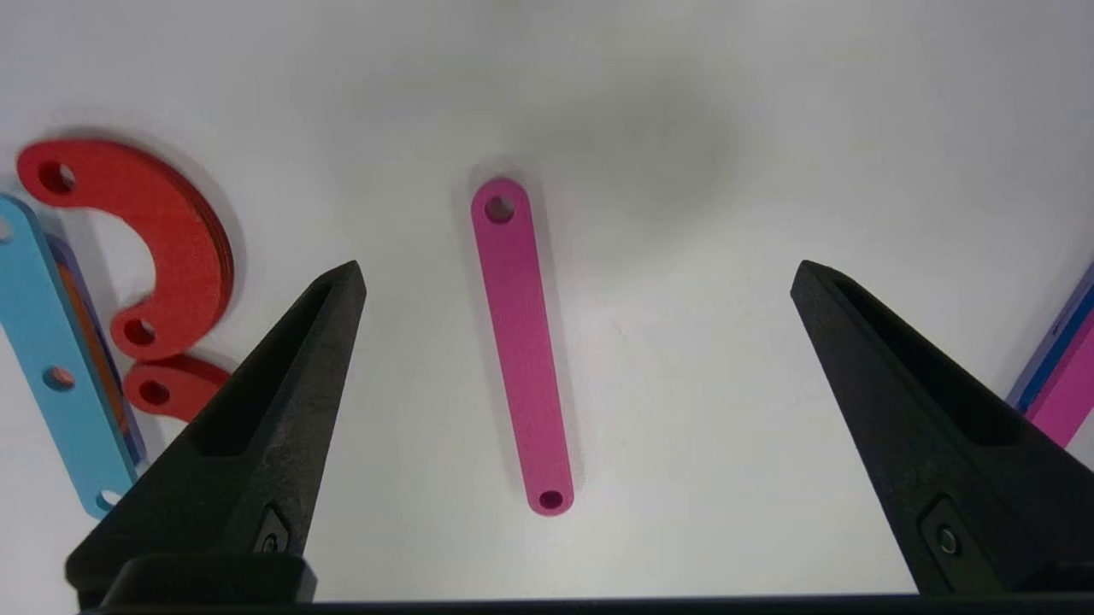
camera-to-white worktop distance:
202 mm
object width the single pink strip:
18 mm
